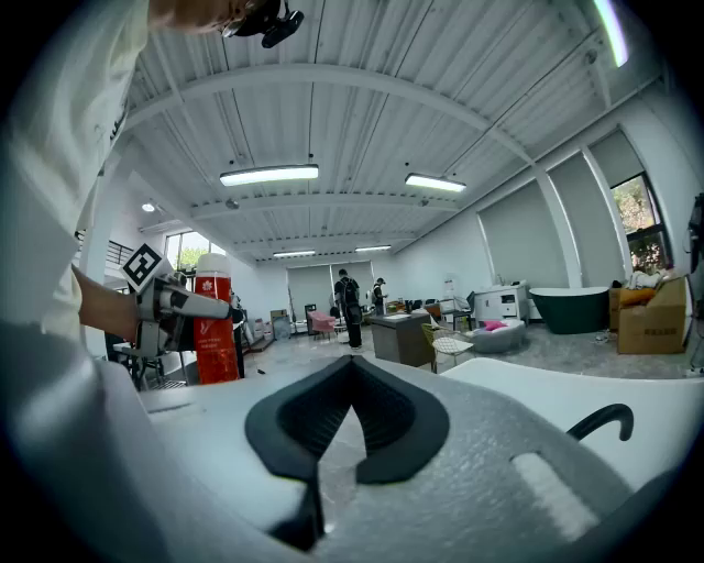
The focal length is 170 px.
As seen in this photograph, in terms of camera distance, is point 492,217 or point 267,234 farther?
point 267,234

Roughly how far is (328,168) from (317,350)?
3.542 m

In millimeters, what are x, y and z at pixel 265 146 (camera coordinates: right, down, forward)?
(-1017, -1532, 1511)

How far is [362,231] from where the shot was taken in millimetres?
4477

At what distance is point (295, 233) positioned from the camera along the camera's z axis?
4040mm

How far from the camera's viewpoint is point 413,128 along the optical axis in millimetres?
1493

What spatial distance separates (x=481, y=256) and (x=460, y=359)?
245.8 centimetres

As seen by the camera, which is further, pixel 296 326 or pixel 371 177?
pixel 296 326

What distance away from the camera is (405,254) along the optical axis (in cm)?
584.0

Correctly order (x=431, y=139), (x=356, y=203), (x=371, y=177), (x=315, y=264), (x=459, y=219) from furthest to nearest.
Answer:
(x=315, y=264) → (x=459, y=219) → (x=356, y=203) → (x=371, y=177) → (x=431, y=139)

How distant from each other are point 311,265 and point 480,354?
498.2 cm

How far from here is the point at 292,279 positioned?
17.753ft

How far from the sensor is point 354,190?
2662 millimetres

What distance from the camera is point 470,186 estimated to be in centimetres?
266.6

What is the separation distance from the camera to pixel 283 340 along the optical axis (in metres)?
5.050

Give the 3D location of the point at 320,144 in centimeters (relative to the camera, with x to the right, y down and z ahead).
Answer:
(-38.6, -159.2, 165.5)

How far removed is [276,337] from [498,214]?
706.9 cm

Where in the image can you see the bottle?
(217, 326)
